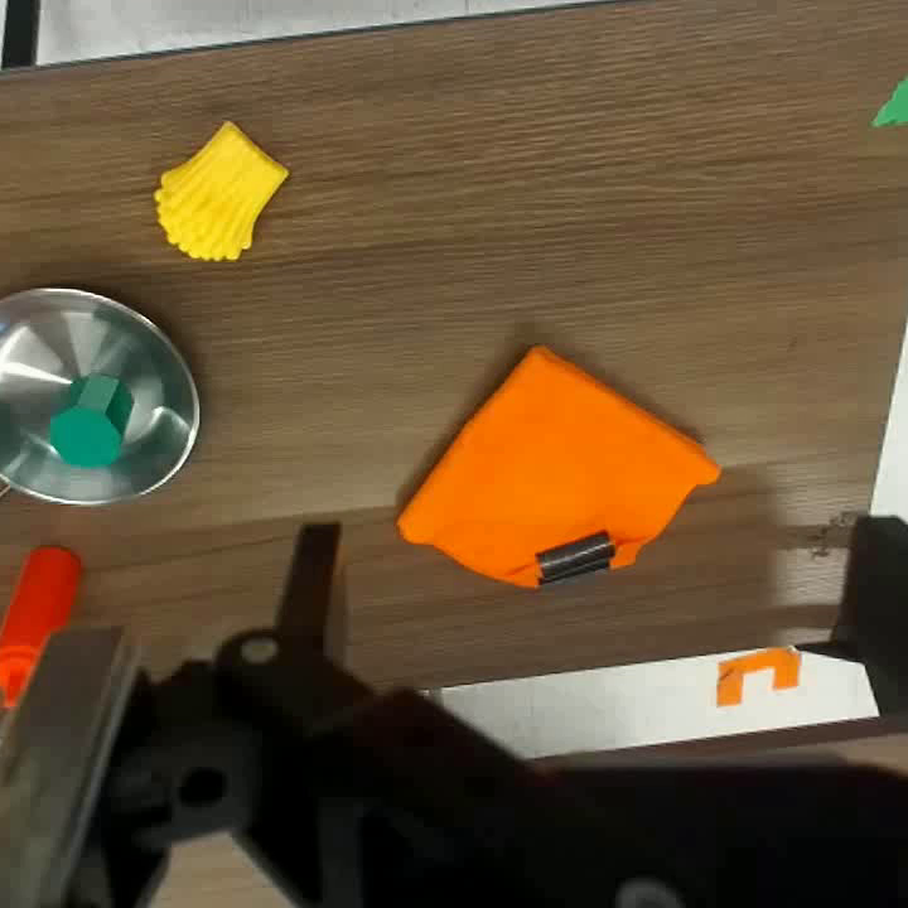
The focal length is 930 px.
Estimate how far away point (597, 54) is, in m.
0.468
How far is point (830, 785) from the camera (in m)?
0.094
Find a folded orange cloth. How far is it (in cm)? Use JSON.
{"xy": [554, 460], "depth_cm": 58.1}
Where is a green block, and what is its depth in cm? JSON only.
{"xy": [90, 428], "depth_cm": 50.5}
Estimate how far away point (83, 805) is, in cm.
8.7
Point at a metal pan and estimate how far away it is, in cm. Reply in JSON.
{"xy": [6, 361], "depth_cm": 51.9}
